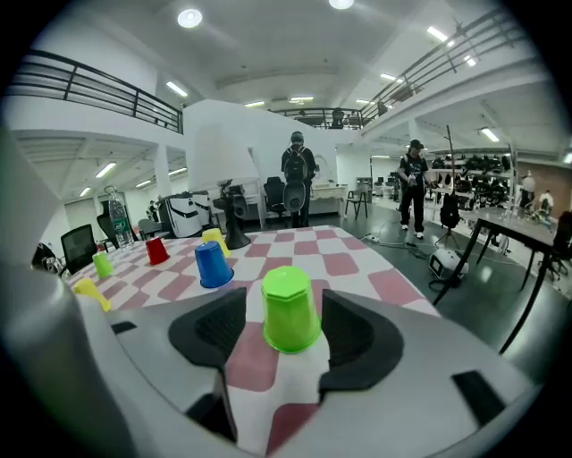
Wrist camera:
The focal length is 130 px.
does point x=389, y=182 sit closer to the lens than point x=314, y=121 does
=> no
For this image, determine the depth of point x=363, y=220.
=> 2.95 m
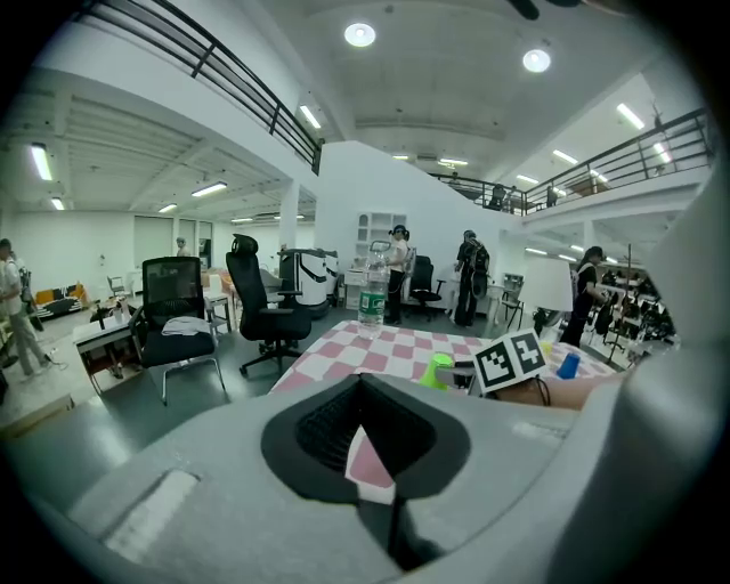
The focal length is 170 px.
does point x=334, y=343 sit closer to the lens than point x=494, y=318 does
=> yes
For this image, determine the depth of point x=318, y=303.
=> 2.67 m
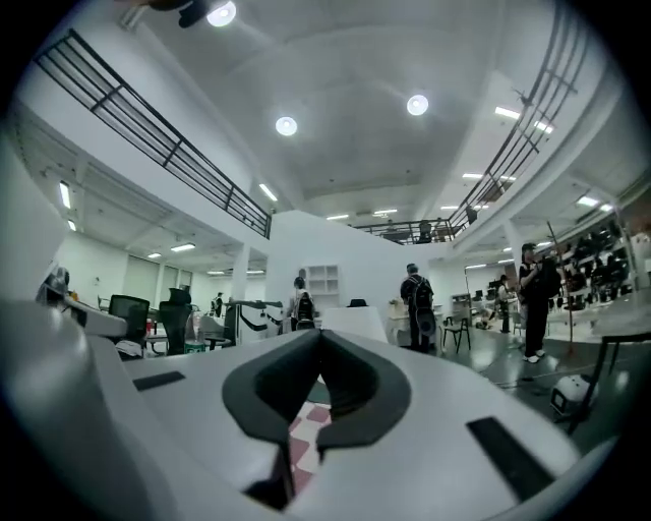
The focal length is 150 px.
does point x=316, y=245 sit closer to the lens than point x=375, y=290 does
=> no
For this image, determine the depth of point x=283, y=268.
=> 3.86 m
